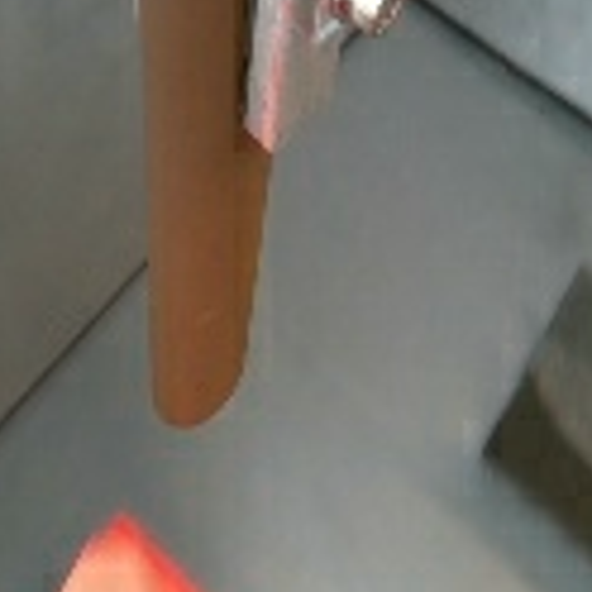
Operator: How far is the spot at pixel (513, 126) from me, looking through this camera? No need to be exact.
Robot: Depth: 57 centimetres.
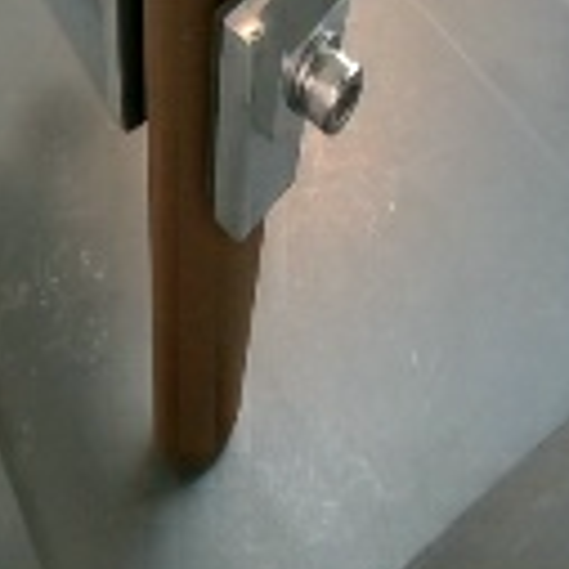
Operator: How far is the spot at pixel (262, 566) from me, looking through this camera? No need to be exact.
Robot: Depth: 23 centimetres.
